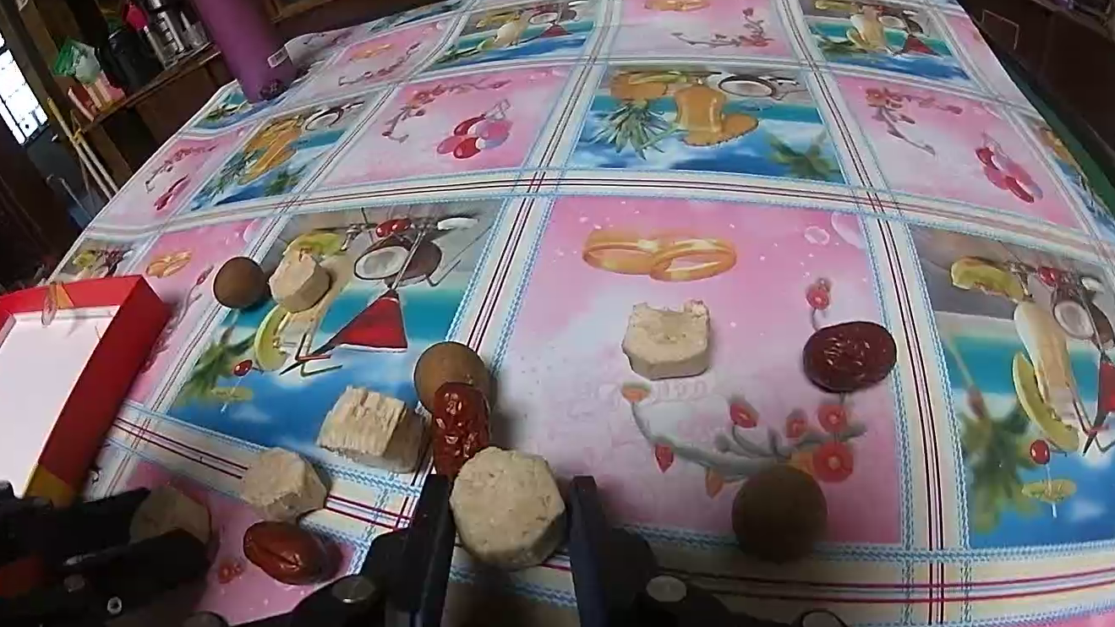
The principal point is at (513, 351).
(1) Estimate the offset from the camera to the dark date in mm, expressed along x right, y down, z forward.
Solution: (90, -1, 117)
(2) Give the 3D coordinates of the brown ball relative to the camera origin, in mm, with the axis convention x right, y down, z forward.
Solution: (57, 33, 97)
